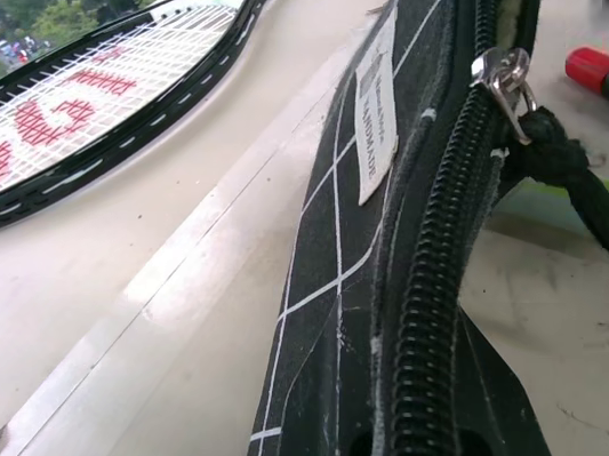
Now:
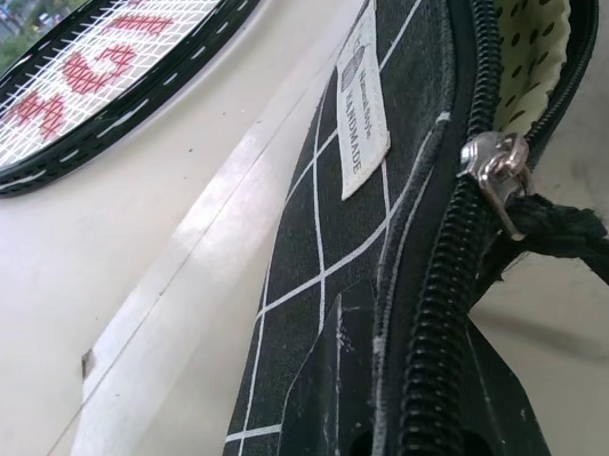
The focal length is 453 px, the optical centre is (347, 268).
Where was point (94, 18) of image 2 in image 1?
[55, 68]
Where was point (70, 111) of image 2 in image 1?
[17, 161]
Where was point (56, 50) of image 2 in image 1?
[11, 95]
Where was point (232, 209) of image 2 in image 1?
[176, 284]
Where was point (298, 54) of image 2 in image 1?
[257, 133]
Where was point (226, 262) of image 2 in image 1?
[165, 339]
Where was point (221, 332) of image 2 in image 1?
[152, 415]
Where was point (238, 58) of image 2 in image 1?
[197, 129]
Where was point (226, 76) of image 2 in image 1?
[184, 144]
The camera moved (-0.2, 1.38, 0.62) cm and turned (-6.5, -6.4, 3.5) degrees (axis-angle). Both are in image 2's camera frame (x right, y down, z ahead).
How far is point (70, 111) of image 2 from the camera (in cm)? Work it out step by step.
Same point in image 1: (17, 161)
Lens distortion: too large to triangulate
Estimated depth: about 30.7 cm
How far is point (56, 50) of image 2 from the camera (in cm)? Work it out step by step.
Same point in image 1: (11, 95)
Lens distortion: too large to triangulate
Estimated depth: about 38.8 cm
